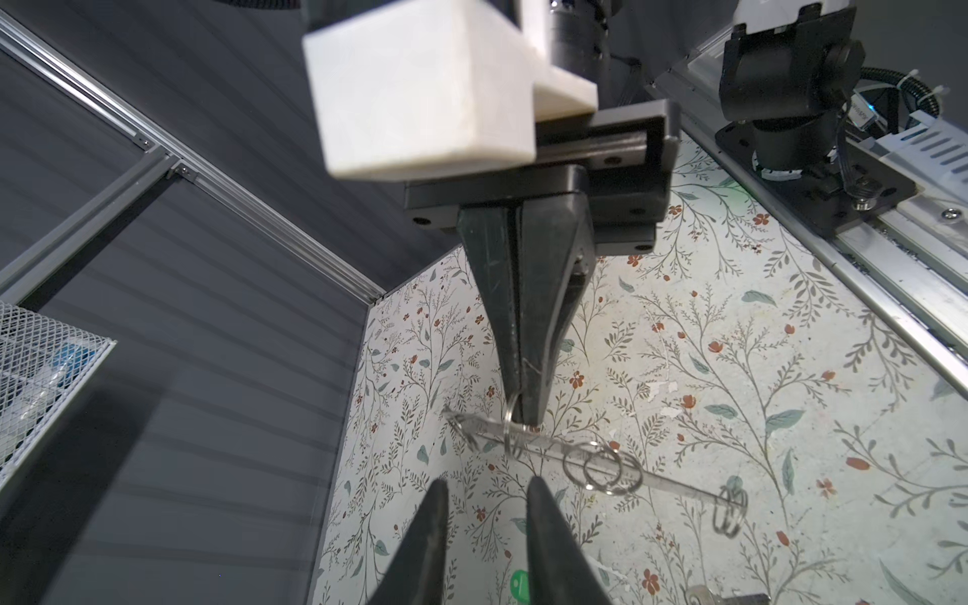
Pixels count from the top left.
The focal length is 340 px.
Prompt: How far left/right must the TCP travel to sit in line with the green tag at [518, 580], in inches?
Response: 1.4 in right

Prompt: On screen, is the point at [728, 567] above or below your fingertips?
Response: below

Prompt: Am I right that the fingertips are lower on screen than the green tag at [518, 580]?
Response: no

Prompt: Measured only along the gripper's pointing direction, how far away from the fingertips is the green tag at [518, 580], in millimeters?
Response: 122 mm

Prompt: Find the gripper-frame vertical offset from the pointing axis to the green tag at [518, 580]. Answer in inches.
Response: 11.4 in down

